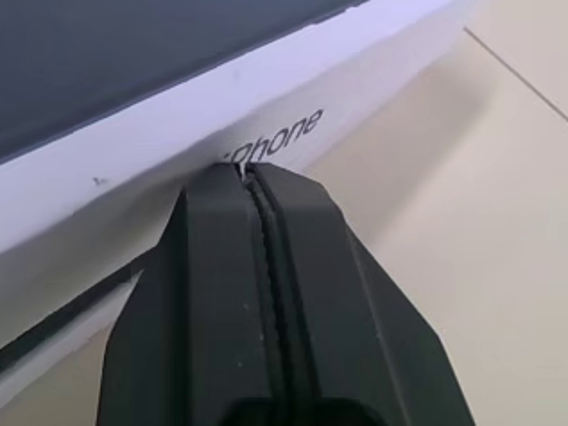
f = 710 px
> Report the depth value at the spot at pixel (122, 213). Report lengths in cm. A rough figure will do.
9 centimeters
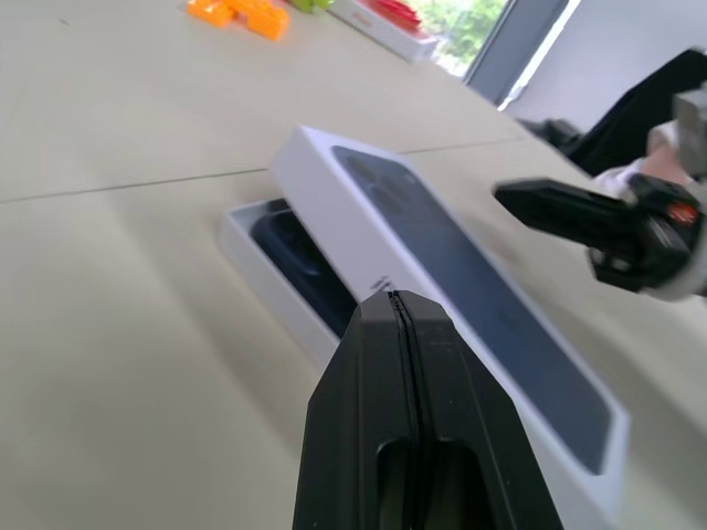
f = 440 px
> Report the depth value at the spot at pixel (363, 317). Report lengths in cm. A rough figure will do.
8 centimeters
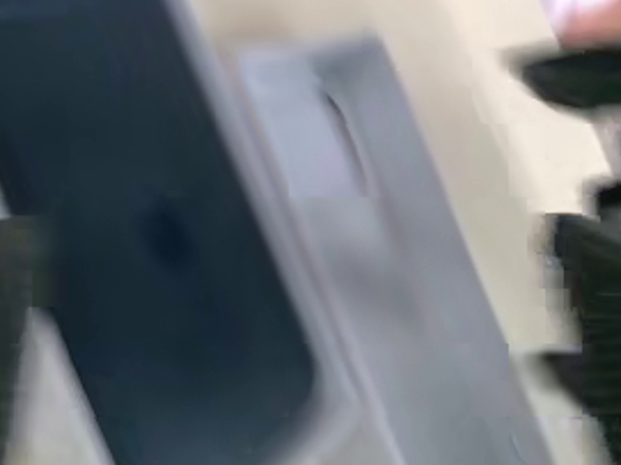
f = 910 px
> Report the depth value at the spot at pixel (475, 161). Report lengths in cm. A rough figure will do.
41 centimeters
